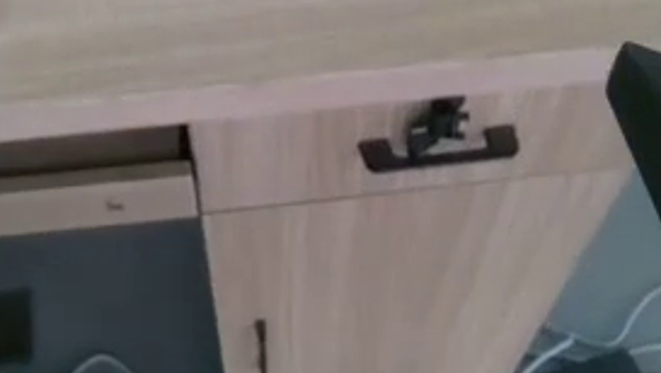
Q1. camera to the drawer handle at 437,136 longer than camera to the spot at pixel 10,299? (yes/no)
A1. no

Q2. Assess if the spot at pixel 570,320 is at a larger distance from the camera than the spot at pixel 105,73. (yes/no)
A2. yes

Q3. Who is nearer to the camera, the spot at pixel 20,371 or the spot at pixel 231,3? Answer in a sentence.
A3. Of the spot at pixel 20,371 and the spot at pixel 231,3, nearest the camera position is the spot at pixel 231,3.

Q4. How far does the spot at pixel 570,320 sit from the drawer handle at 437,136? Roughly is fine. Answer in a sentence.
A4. The drawer handle at 437,136 and the spot at pixel 570,320 are 83cm apart.

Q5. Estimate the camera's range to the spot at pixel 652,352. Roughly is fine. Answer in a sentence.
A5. The estimated depth of the spot at pixel 652,352 from the camera is 125cm.

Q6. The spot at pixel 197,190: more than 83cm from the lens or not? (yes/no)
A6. no

